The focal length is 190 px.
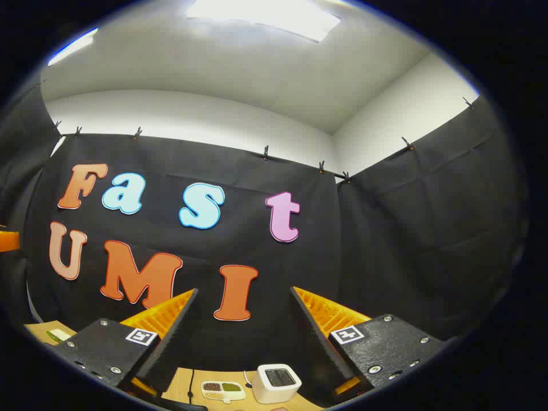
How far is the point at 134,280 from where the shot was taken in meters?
0.44

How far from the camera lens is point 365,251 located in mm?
716

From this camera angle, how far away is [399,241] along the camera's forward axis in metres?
0.61

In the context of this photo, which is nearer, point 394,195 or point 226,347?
point 226,347

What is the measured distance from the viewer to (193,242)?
0.56 meters

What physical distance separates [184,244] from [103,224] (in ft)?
1.07

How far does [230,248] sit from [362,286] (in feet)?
1.85

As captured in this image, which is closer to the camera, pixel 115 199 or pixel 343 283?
pixel 115 199

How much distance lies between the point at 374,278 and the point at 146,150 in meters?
1.11

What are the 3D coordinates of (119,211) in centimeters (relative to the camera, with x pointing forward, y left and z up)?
(49.6, 53.4, -0.8)

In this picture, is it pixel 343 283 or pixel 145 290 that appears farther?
pixel 343 283

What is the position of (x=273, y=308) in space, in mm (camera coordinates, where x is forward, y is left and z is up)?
(588, -13, -418)

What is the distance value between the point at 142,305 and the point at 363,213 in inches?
38.54

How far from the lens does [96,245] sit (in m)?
0.41

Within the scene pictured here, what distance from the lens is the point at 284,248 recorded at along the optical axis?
688 millimetres

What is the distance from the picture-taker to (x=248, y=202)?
0.70 m

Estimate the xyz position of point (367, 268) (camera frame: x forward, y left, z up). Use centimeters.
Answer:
(67.3, -40.3, -27.4)

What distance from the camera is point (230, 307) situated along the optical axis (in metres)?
0.53

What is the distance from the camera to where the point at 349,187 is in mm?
921

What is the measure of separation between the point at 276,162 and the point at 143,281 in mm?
755

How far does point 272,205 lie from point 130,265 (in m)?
0.57
